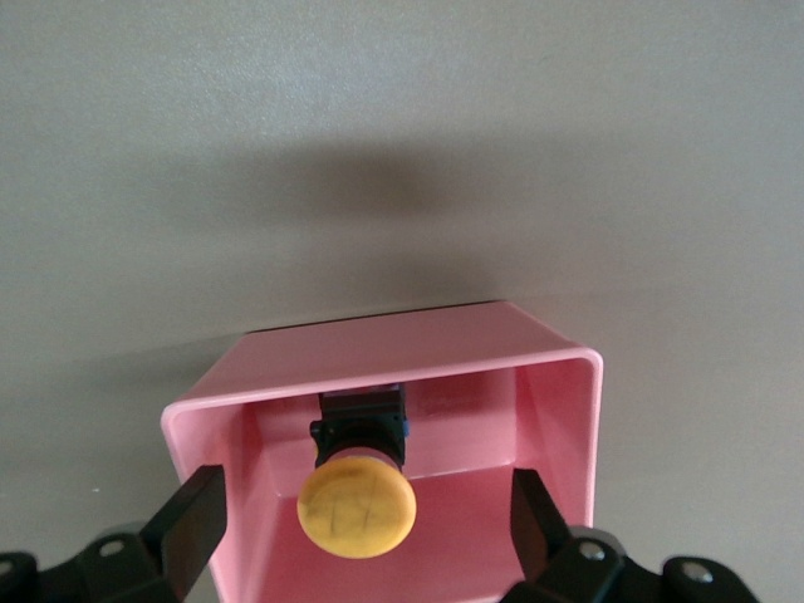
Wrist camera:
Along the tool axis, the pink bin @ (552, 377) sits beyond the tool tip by 3.6 centimeters.
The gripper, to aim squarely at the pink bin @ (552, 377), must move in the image up.
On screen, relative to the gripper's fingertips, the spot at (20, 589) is lower.
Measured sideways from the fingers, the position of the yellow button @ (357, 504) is 0.4 centimeters left.
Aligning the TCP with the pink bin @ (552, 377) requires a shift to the right.
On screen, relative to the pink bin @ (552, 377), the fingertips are lower.
